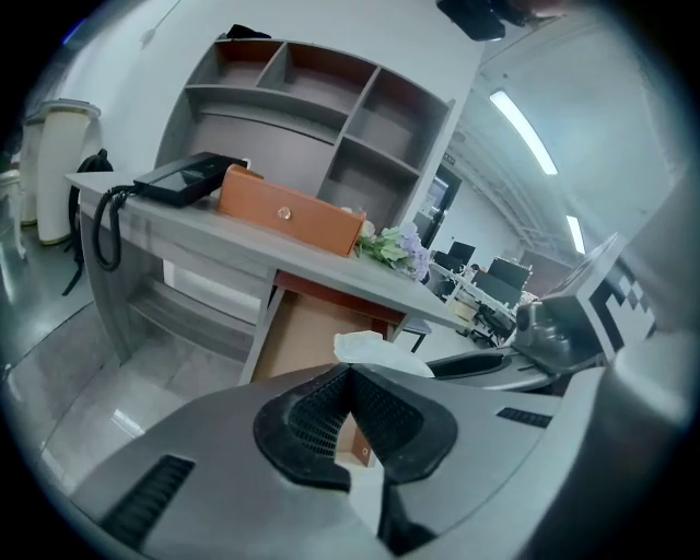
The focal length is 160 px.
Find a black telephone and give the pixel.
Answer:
[183, 178]

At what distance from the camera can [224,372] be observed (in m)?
0.569

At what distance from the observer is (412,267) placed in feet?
1.209

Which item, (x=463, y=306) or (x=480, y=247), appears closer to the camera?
(x=463, y=306)

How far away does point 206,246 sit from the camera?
0.604 ft

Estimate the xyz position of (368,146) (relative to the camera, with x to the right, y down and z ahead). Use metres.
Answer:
(0.052, -0.373, 0.381)

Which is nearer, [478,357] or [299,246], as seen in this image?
[478,357]

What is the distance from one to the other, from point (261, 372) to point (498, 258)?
288.4 centimetres

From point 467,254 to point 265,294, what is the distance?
322.3 cm

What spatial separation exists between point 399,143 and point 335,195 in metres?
0.307

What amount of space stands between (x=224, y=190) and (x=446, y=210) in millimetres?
3873

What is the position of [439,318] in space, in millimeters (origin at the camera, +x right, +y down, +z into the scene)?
(125, 55, 210)

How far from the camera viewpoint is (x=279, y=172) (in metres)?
0.486

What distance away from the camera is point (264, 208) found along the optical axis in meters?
0.233

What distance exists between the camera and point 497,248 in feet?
11.338

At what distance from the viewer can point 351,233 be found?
0.876ft

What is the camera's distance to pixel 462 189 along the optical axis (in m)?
2.894

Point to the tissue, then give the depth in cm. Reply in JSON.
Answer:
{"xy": [370, 348], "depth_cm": 12.5}

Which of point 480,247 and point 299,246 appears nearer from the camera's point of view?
point 299,246
